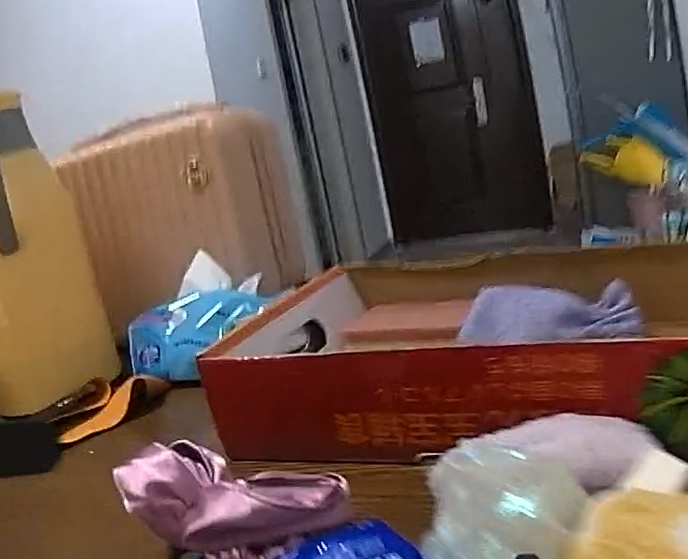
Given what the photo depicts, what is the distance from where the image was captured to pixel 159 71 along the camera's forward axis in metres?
2.949

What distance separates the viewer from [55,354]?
0.616 m

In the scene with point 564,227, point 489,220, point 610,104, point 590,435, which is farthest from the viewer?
point 489,220

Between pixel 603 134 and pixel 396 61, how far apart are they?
7.348 ft

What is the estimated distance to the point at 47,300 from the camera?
2.005ft

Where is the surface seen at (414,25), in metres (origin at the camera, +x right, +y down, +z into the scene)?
(0.482, -1.815, 4.714)

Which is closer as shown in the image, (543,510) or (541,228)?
(543,510)

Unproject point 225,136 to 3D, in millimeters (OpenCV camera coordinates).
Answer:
(-117, -144, 681)

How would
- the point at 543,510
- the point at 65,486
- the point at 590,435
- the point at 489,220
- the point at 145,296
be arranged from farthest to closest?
1. the point at 489,220
2. the point at 145,296
3. the point at 65,486
4. the point at 590,435
5. the point at 543,510

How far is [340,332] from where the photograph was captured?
558mm

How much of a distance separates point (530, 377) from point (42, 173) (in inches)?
19.82

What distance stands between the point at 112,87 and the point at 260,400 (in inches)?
117.25

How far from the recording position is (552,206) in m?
4.733

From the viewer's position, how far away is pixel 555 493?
0.743ft

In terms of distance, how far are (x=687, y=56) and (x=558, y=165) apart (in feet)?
5.781

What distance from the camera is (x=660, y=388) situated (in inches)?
12.14

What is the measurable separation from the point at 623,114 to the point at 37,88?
2.717 meters

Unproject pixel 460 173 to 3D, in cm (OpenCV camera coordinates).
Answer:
(81.5, -76.7, 487.9)

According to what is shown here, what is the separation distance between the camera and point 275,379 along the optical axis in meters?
0.398

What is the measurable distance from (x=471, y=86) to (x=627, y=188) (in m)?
2.123

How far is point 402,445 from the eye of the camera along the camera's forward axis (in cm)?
37.8

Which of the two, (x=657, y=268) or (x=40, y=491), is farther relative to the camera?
(x=657, y=268)

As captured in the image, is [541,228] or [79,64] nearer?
[79,64]
